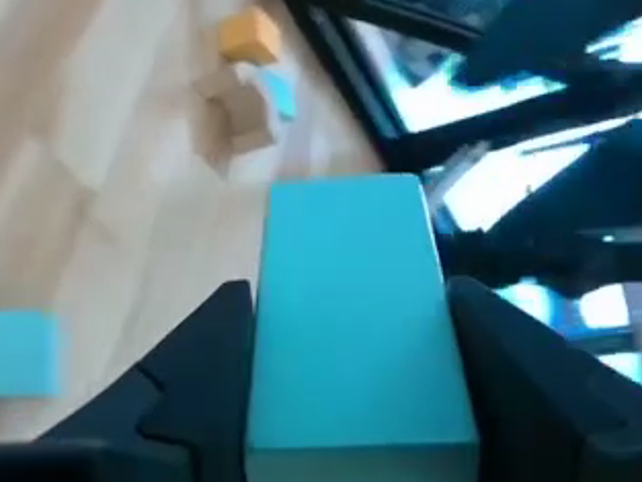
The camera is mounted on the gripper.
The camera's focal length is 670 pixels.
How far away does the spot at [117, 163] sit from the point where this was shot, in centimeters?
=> Approximately 33.3 cm.
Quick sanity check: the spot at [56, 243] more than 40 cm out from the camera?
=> no
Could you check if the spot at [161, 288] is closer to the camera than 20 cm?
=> no
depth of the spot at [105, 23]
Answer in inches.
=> Depth: 13.5 in.
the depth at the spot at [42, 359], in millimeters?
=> The camera is 237 mm from the spot at [42, 359].
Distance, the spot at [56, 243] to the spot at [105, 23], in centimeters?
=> About 13.1 cm.
